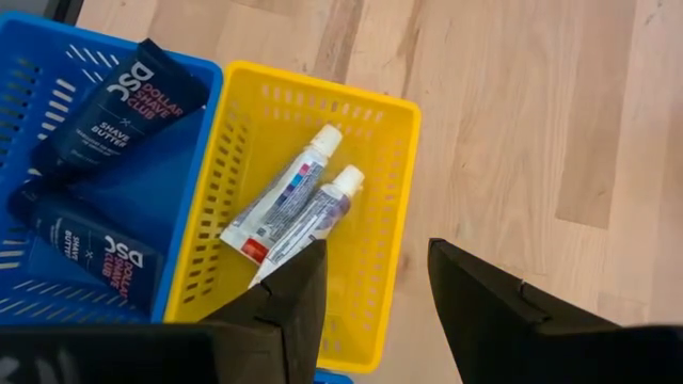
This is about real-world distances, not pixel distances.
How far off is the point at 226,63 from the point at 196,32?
0.030 m

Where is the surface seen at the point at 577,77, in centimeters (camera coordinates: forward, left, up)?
(28.6, -19.6, 9.8)

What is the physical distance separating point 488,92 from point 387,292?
18.2 centimetres

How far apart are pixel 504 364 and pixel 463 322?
0.016 m

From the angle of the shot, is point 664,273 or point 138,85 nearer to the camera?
point 138,85

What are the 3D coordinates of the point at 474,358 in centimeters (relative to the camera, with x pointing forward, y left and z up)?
(7.6, -2.9, -3.7)

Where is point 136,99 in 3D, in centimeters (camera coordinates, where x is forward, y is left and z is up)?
(18.6, 11.2, 5.1)

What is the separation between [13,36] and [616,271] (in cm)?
42.3

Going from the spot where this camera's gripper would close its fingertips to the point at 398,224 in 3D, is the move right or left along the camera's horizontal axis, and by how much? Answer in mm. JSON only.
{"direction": "right", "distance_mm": 20}

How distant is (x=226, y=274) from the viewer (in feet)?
0.740

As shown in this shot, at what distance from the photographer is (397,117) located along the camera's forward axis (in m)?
0.208

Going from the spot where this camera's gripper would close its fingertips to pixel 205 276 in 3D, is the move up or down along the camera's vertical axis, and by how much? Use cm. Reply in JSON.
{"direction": "down", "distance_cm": 3.0}

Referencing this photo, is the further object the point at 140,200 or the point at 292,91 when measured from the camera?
the point at 140,200

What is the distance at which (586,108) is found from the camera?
284 millimetres

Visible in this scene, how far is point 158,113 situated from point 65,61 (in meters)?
0.063

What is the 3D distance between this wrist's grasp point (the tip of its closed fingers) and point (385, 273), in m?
0.086

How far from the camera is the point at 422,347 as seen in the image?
0.245 metres

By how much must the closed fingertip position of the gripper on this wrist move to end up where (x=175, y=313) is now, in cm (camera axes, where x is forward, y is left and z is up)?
(6.0, 9.3, -4.0)

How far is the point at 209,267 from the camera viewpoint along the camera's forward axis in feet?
0.688

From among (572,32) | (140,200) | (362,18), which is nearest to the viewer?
(140,200)

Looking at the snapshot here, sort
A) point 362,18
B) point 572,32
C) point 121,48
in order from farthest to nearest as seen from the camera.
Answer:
point 572,32, point 362,18, point 121,48

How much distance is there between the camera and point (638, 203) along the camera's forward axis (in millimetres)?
283

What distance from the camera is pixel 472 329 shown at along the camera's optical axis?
0.252ft

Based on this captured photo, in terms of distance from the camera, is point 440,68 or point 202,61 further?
point 440,68

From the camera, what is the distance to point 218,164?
199mm

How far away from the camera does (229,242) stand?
0.711 feet

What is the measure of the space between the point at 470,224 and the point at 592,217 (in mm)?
107
